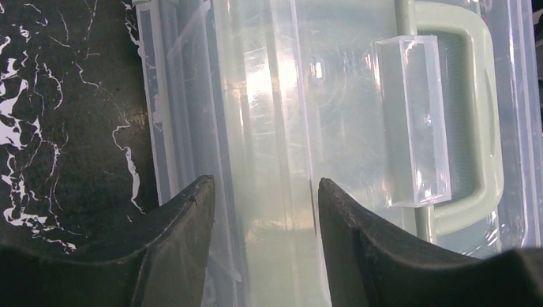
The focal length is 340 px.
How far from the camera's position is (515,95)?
0.199 metres

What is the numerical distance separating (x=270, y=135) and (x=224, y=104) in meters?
0.023

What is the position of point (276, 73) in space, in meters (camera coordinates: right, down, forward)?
(0.002, -0.034, 0.147)

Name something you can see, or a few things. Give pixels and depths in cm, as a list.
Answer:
- handle (472, 109): 18.1 cm

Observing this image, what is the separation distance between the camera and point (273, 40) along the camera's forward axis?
0.146 metres

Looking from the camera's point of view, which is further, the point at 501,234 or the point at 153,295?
the point at 501,234

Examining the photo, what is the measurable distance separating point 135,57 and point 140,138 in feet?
0.251

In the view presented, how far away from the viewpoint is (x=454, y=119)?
0.591ft

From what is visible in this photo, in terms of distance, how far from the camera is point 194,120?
157 mm

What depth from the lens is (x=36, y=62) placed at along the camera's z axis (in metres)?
0.287

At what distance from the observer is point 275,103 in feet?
0.480

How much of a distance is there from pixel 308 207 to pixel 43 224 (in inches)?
10.07

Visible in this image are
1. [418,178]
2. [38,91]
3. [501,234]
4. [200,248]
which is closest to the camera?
[200,248]

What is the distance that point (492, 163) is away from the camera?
0.184 m

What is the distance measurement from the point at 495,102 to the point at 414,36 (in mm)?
64

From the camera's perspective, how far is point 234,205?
5.56 inches

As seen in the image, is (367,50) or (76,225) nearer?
(367,50)

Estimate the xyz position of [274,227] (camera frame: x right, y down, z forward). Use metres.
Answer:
(0.001, 0.031, 0.146)
